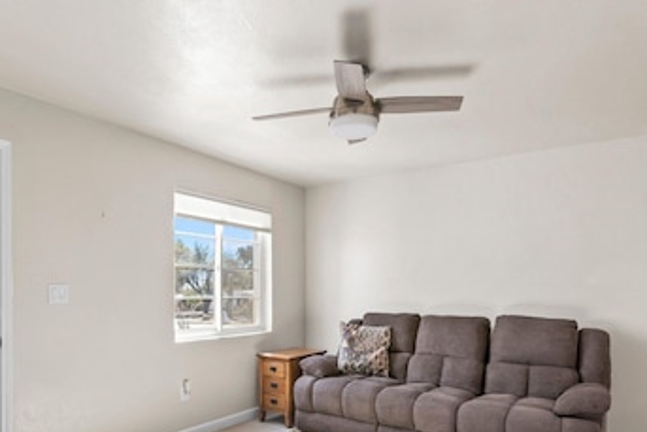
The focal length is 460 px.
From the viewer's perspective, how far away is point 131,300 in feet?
10.9

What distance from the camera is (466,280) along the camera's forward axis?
13.5ft

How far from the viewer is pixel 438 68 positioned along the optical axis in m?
2.60

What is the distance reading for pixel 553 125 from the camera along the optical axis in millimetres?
3394

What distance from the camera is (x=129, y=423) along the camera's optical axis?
123 inches

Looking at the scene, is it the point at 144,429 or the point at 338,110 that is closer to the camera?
the point at 338,110

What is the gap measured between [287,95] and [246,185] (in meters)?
1.73

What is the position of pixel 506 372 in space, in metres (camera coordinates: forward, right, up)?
(3.41, 1.38, -1.20)

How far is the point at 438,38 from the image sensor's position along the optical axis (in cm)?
232

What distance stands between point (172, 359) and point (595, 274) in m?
3.37

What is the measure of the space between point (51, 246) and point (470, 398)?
302 cm

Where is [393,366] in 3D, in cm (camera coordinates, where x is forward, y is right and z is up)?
(389, 60, -133)

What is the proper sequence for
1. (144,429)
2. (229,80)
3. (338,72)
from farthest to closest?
(144,429) > (229,80) > (338,72)

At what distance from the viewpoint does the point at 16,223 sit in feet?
9.05

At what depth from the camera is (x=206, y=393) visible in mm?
3779

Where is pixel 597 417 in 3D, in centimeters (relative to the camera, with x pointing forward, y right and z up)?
(263, 162, -121)

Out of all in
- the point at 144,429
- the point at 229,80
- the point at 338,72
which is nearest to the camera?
the point at 338,72

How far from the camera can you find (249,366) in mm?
4260

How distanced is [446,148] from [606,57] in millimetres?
1471

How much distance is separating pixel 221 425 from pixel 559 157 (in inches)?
142

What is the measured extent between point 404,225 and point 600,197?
161 cm

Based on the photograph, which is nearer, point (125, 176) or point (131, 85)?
point (131, 85)

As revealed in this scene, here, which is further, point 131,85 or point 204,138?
point 204,138
